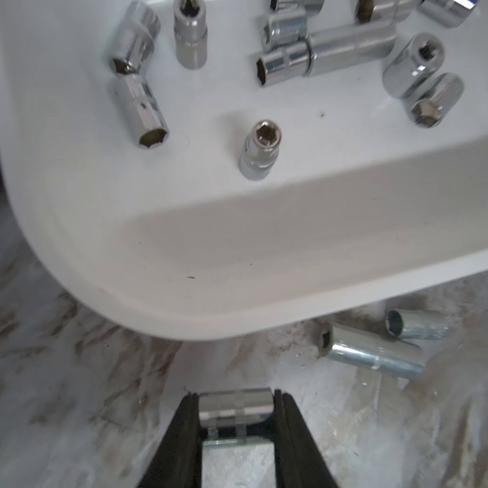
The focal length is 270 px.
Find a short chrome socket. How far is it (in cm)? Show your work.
Pixel: (262, 141)
Edge pixels: (252, 180), (269, 120)
Apparent size = √((269 − 252)² + (180 − 120)²) = 62 px
Real size ≈ 2.7 cm
Depth = focal length × real size / apparent size = 270 × 2.7 / 62 = 11.8 cm
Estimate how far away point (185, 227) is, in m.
0.131
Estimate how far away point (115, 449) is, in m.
0.123
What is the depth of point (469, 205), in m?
0.149
